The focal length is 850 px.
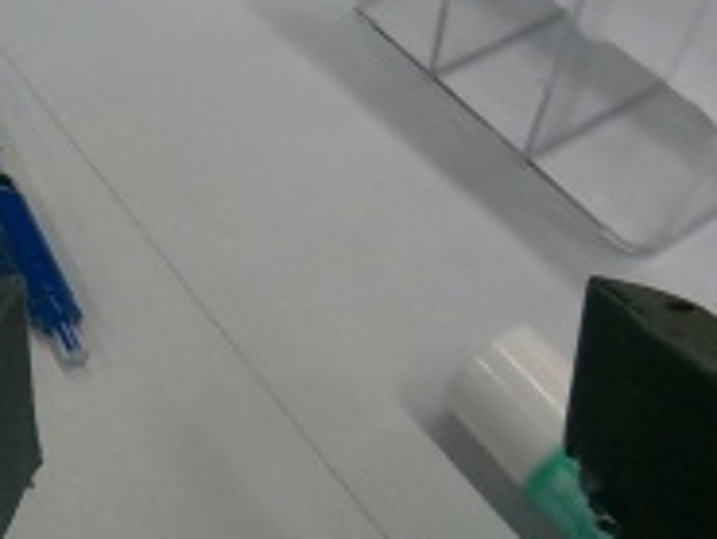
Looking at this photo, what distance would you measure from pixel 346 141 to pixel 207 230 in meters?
0.052

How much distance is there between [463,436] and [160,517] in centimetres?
7.1

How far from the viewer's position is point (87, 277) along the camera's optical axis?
215 mm

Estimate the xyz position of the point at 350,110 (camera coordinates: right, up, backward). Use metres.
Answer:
(-0.003, 0.048, -0.259)

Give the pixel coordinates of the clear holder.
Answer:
(645, 13)

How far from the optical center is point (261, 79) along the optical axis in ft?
0.866

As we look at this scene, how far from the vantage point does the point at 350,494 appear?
0.619 feet

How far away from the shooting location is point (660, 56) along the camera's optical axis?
0.645 ft

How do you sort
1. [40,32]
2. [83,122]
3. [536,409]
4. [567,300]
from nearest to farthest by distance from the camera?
[536,409] < [567,300] < [83,122] < [40,32]

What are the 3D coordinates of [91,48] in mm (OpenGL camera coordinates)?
(-87, 73, -267)

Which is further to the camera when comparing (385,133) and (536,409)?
(385,133)

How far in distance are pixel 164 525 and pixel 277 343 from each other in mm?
53

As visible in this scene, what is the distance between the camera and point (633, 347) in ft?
0.306

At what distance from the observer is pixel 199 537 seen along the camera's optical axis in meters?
0.179

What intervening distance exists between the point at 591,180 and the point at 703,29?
0.193ft

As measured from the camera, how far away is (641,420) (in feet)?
0.303

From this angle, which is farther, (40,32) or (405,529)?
(40,32)

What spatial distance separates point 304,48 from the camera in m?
0.274
